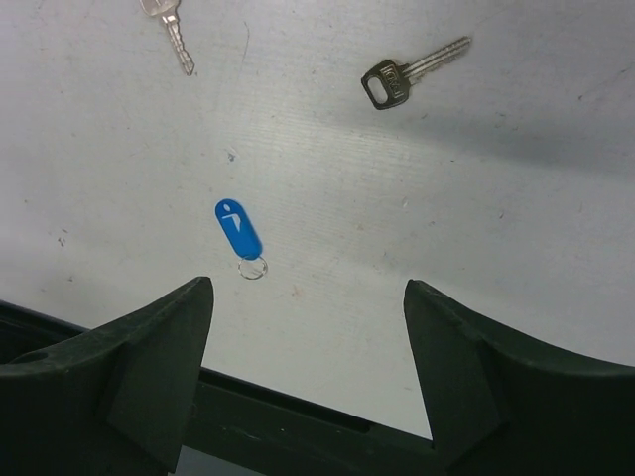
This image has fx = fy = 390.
<question>Cropping steadily from the left border, which object starts losing pixels first: the blue tag seen at (234, 222) or the key seen at (395, 78)?
A: the key
B: the blue tag</question>
<answer>B</answer>
<question>A box must be placed so both the key seen at (395, 78) and the blue tag seen at (234, 222) are to its left in the image. Which one should it sit just beside, the blue tag seen at (234, 222) or the key seen at (395, 78)?
A: the blue tag
B: the key</question>
<answer>B</answer>
